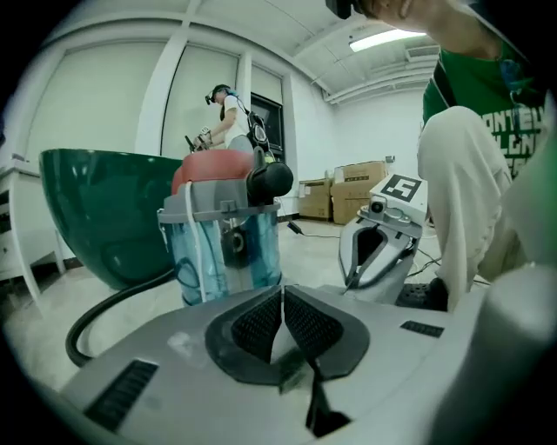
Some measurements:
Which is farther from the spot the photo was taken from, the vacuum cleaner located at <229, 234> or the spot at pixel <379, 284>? The vacuum cleaner located at <229, 234>.
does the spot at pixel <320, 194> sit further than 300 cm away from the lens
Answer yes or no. No.
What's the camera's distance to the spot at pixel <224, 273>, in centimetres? 23.3 cm.
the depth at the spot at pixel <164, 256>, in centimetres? 48.5 cm.
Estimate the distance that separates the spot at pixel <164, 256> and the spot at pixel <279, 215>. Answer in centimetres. 137.2 cm.
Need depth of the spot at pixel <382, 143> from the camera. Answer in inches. 77.4 in.
